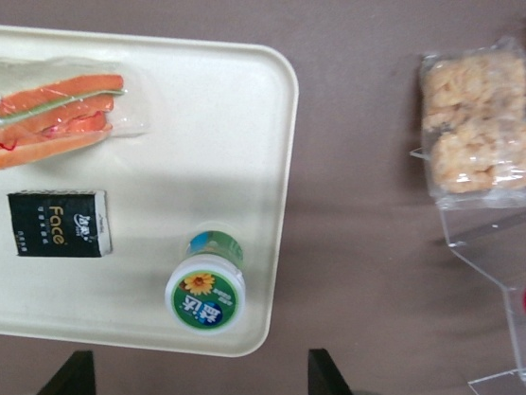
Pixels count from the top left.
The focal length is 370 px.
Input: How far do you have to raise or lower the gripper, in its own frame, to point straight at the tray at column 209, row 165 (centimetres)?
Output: You'd move 8.5 cm up.
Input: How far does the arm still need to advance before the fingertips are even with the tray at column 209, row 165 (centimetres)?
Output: I'd say 15.8 cm.
